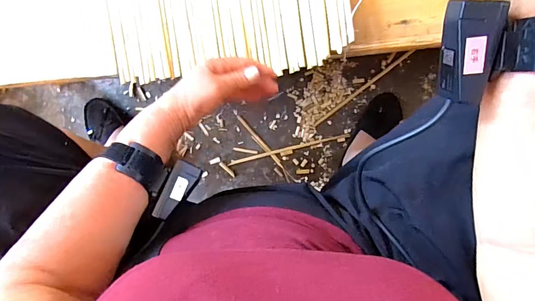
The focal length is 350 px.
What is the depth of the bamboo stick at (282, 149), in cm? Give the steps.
Edge pixels: (228, 163), (348, 135)
Real size: about 26.7 cm
Apparent size = sqrt((348 - 228)^2 + (163 - 135)^2) = 123 px
Depth = focal length * real size / apparent size = 350 * 26.7 / 123 = 76.0 cm
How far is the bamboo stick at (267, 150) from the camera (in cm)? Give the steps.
Edge pixels: (237, 114), (291, 180)
Real size: about 18.8 cm
Apparent size = sqrt((291 - 237)^2 + (180 - 114)^2) = 85 px
Depth = focal length * real size / apparent size = 350 * 18.8 / 85 = 77.4 cm
